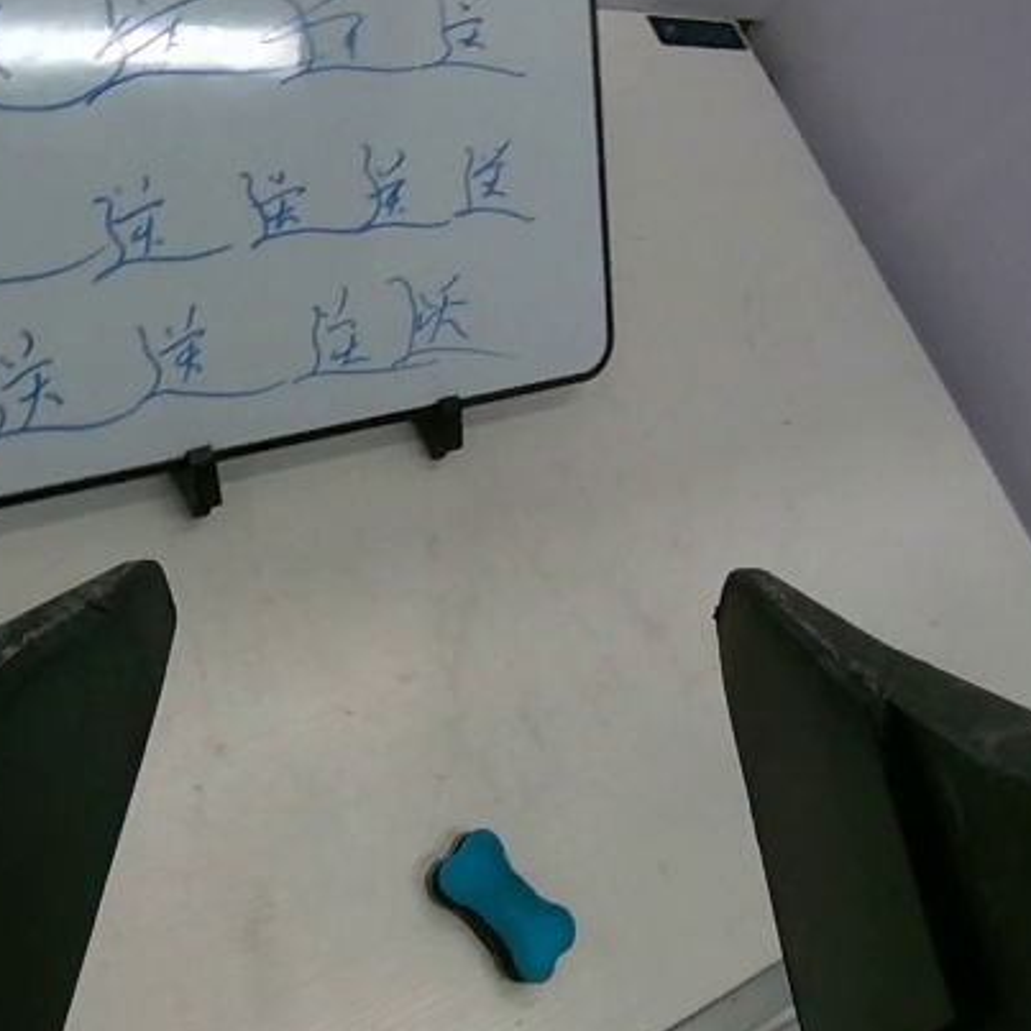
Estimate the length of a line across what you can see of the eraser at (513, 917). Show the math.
Physical size ≈ 7.5 cm
Edges: (448, 849), (558, 963)
Size in pixels = √((558 - 448)² + (963 - 849)²) = 158 px
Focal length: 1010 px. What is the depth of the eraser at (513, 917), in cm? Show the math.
Depth = focal length · physical size / size in pixels = 1010 · 7.5 / 158 = 47.9 cm
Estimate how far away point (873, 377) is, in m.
0.793
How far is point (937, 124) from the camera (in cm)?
83.5
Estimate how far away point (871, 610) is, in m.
0.686
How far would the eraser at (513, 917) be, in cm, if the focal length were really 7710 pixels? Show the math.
Depth = focal length · physical size / size in pixels = 7710 · 7.5 / 158 = 366.0 cm
